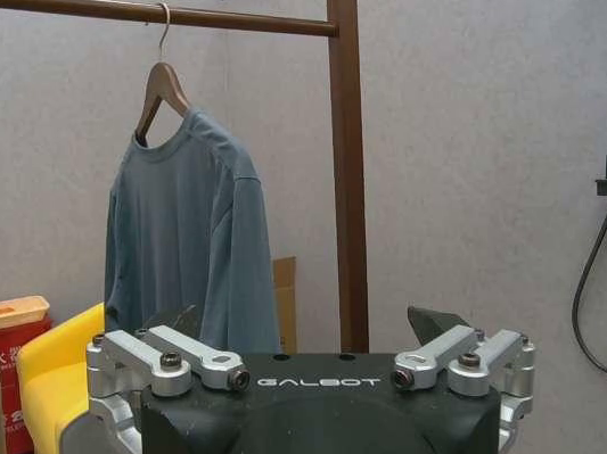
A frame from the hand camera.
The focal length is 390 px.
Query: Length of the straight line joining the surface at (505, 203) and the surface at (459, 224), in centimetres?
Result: About 14.5 centimetres.
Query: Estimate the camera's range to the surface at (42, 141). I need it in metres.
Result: About 1.534 metres.
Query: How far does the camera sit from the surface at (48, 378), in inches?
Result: Roughly 53.8 inches.
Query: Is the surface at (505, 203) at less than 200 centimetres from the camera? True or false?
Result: True.
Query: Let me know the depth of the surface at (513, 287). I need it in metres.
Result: Roughly 1.112 metres.
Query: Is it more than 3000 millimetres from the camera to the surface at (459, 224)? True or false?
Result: False.
